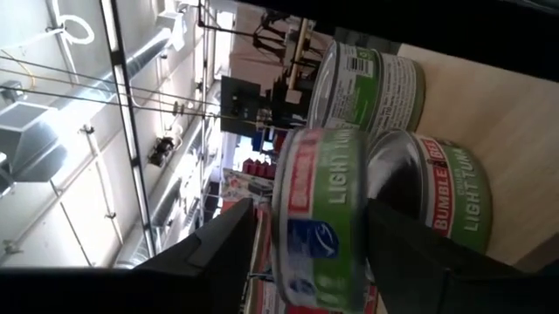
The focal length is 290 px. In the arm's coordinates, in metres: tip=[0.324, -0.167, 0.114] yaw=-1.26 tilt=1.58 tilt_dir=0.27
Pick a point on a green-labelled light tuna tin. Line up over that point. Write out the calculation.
Green-labelled light tuna tin: pixel (315, 214)
Where the gripper would land: (502, 236)
Gap right in the picture: about 0.005 m (as if seen from straight overhead; perspective puts the point's pixel left of the landing spot)
Gap up in the picture: about -0.014 m (as if seen from straight overhead; perspective puts the point's pixel above the landing spot)
Picture right, in the arm's axes = (cos(yaw), sin(yaw)) = (cos(-1.26), sin(-1.26)) = (0.306, -0.952)
Picture up, in the arm's axes = (-sin(yaw), cos(yaw)) = (0.952, 0.306)
Move = gap right * picture right + gap up * picture up = 0.005 * (0.306, -0.952) + (-0.014) * (0.952, 0.306) = (-0.012, -0.009) m
Goal = tip + move = (0.324, -0.167) + (-0.012, -0.009) = (0.312, -0.176) m
Length of the move = sqrt((-0.012)^2 + (-0.009)^2) = 0.015 m
Lined up before moving (within 0.02 m)? 0.015 < 0.02, so yes
